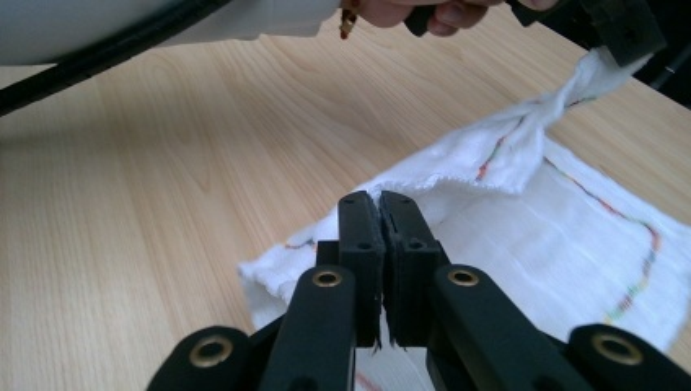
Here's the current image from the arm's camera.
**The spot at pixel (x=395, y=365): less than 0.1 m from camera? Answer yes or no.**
No.

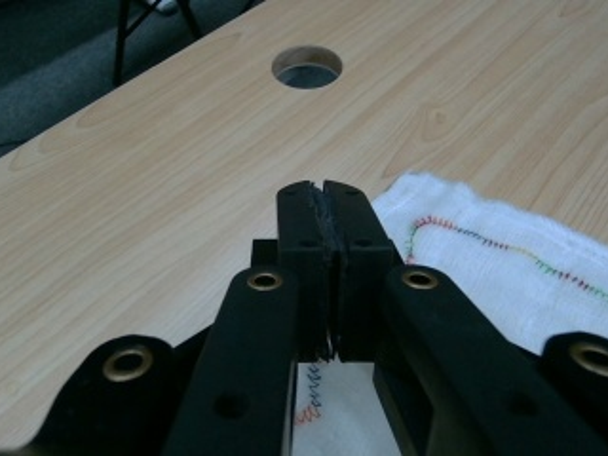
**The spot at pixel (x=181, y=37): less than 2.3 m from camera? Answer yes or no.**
Yes.

